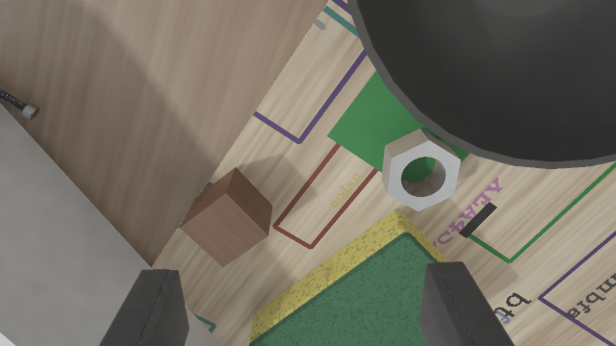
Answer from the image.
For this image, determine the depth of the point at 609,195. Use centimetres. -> 22.1
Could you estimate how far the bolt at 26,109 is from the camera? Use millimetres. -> 195
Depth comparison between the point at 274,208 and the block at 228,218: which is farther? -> point at 274,208
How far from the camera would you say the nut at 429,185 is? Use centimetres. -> 20.9
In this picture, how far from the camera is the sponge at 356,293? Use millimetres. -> 211
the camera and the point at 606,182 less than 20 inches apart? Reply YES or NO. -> YES
